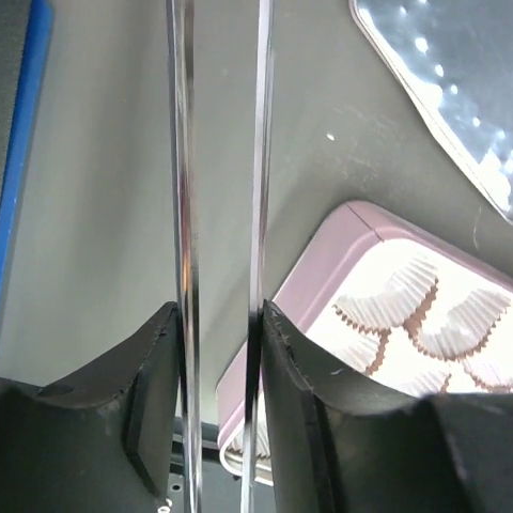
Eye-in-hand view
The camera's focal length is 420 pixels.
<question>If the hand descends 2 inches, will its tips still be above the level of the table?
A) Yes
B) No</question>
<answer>A) Yes</answer>
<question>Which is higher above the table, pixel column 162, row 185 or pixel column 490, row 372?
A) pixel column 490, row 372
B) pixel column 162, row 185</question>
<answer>A) pixel column 490, row 372</answer>
